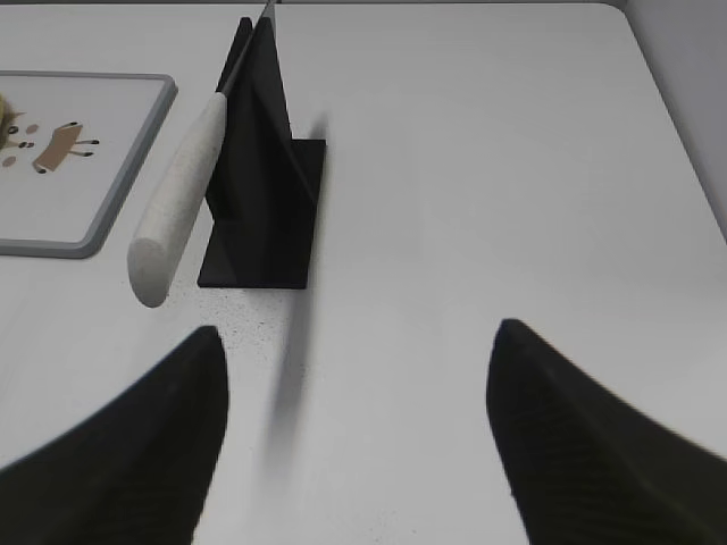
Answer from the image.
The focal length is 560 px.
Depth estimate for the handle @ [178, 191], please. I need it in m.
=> 0.252 m
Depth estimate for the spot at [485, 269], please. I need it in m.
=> 0.404 m
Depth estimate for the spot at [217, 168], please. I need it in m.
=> 0.309 m
